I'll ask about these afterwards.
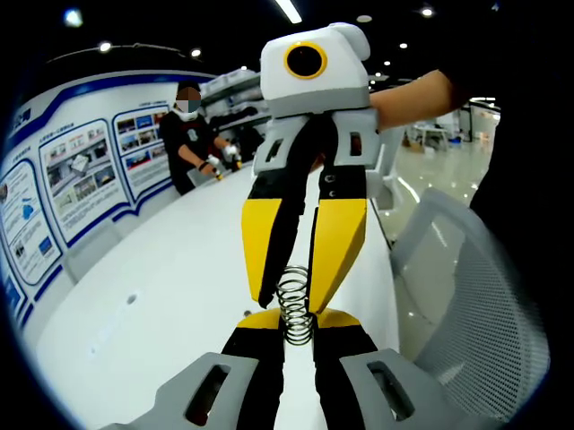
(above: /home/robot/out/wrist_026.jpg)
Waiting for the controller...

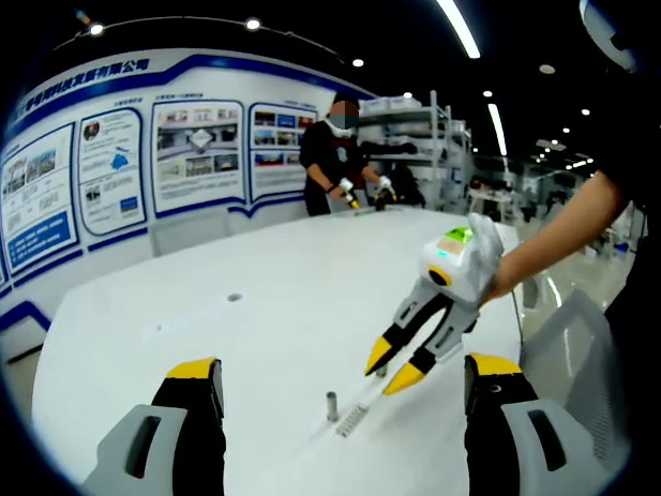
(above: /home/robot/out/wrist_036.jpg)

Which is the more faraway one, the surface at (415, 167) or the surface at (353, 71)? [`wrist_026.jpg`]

surface at (415, 167)

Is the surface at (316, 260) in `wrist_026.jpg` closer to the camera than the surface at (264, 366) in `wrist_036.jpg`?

Yep.

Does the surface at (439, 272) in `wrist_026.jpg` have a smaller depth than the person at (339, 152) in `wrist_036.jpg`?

Yep.

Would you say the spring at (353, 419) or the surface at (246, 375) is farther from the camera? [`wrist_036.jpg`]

surface at (246, 375)

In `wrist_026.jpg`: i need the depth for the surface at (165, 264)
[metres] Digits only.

0.466

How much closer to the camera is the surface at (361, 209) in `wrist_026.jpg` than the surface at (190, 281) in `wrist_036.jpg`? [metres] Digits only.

0.525

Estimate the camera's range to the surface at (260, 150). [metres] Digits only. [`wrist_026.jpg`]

0.118

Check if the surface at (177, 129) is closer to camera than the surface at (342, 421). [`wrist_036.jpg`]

Nope.

